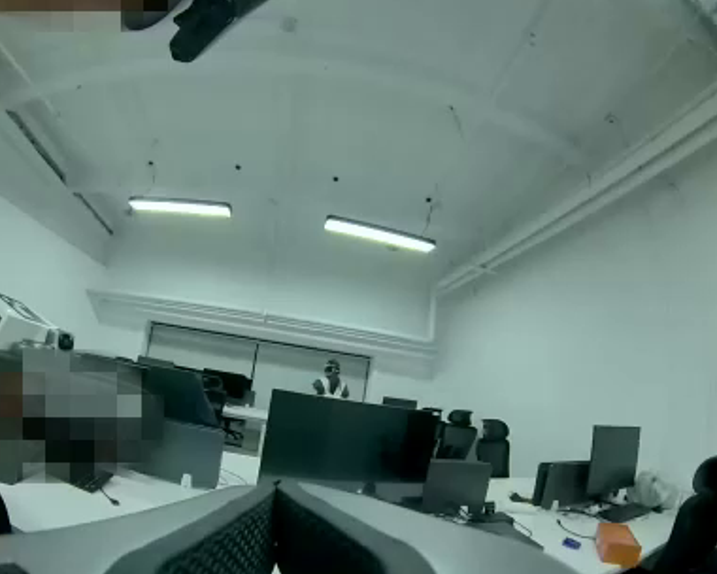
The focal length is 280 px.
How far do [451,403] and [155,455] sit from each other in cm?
378.0

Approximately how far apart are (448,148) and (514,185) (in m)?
0.855

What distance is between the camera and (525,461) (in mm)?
2434

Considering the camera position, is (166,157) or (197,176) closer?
(166,157)

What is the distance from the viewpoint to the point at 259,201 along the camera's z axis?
11.334 feet

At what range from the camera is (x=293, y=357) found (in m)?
4.152

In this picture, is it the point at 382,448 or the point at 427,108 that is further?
the point at 427,108

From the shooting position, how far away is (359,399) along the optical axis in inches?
166.81

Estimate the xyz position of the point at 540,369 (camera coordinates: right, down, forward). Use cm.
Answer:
(184.5, 72.4, 269.9)

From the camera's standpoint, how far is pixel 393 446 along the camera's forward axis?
0.919 metres

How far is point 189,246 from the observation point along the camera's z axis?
390.5 cm

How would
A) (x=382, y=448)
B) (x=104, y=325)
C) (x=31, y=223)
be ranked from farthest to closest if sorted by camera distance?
(x=104, y=325)
(x=31, y=223)
(x=382, y=448)

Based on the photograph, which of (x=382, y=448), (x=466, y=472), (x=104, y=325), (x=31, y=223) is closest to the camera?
(x=382, y=448)

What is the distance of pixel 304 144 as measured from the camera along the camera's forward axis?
9.056ft

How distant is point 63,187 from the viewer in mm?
2459

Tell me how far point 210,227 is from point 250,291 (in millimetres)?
1165

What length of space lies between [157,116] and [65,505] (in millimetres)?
3185

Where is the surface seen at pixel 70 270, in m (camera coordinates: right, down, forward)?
(-3.789, -0.432, 2.663)

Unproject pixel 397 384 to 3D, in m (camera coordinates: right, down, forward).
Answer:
(0.632, 1.457, 4.296)

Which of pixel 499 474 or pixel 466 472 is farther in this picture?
pixel 499 474

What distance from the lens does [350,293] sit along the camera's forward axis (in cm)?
429.0

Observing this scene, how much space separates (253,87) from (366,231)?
1.677 metres

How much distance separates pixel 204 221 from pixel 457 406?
4.384 meters
